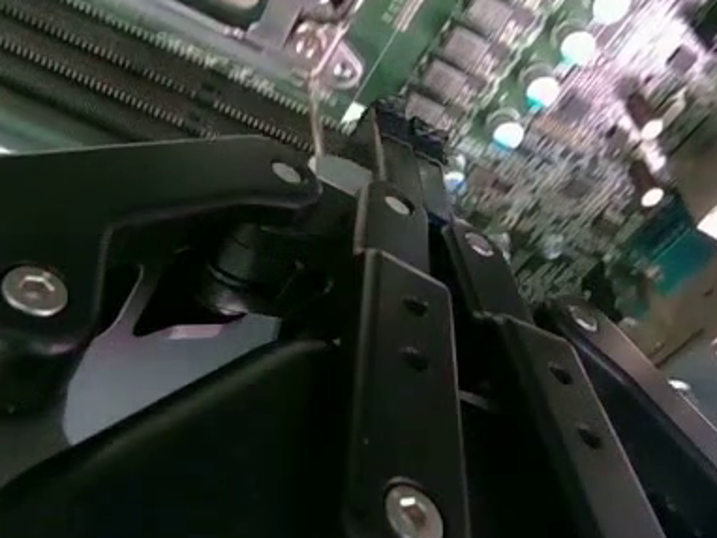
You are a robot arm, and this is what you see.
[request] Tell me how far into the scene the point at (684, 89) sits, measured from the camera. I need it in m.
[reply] 0.190
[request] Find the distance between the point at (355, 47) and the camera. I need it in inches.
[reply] 7.3
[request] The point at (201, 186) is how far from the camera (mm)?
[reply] 97
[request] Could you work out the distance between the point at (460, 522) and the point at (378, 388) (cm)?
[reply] 1.5
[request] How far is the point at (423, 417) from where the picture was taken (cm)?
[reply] 7.6
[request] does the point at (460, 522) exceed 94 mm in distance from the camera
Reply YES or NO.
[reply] NO
